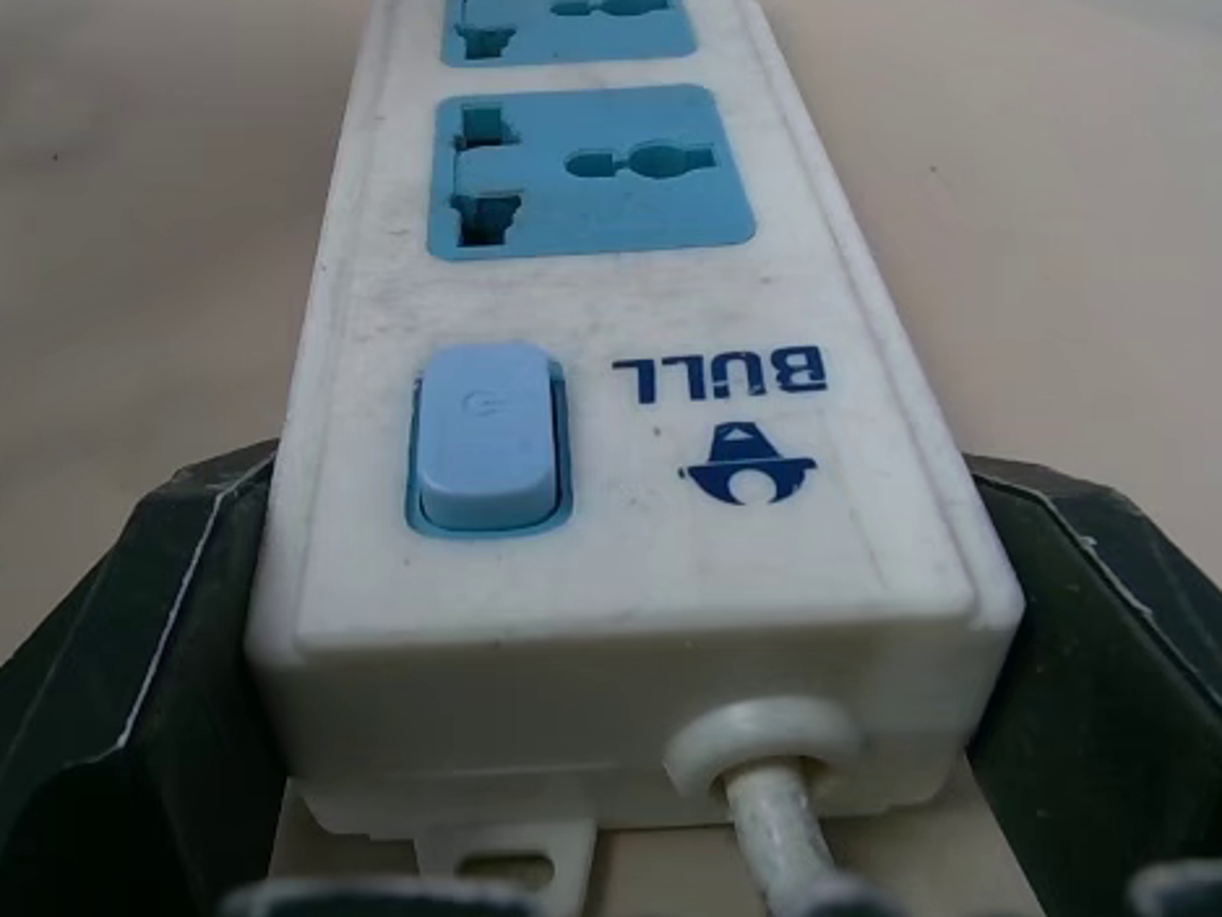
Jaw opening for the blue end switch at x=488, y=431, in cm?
1.0
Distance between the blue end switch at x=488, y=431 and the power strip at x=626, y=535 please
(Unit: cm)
1.3
